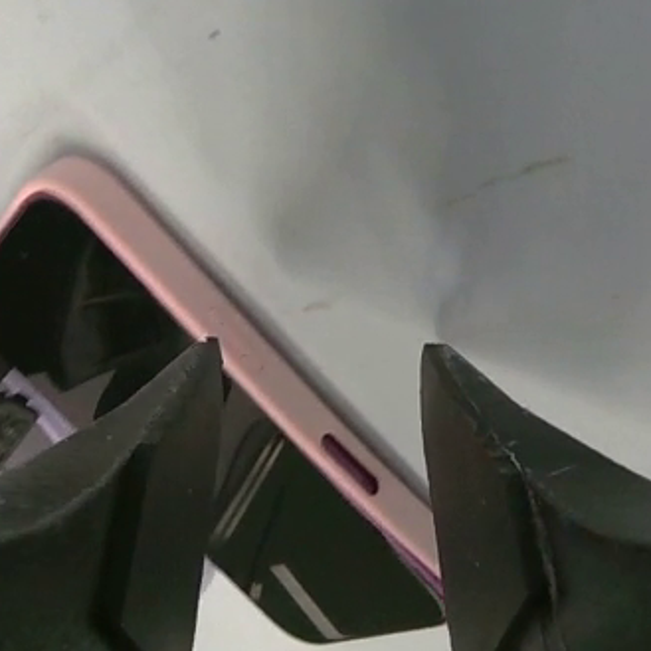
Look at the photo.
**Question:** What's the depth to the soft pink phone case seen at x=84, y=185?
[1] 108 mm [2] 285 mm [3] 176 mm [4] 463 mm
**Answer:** [3]

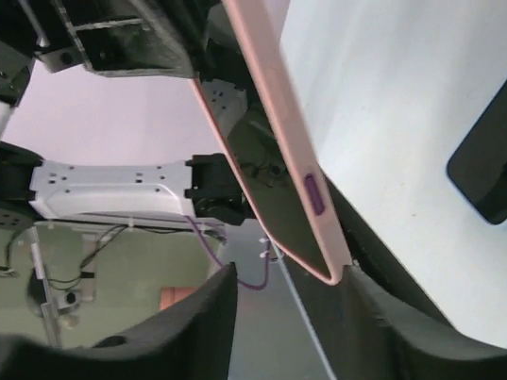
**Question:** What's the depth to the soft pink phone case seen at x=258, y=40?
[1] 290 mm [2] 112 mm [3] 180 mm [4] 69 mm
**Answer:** [2]

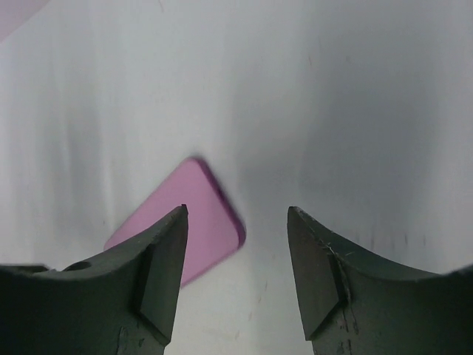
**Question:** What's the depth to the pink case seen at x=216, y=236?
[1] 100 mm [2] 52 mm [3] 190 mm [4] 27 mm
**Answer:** [3]

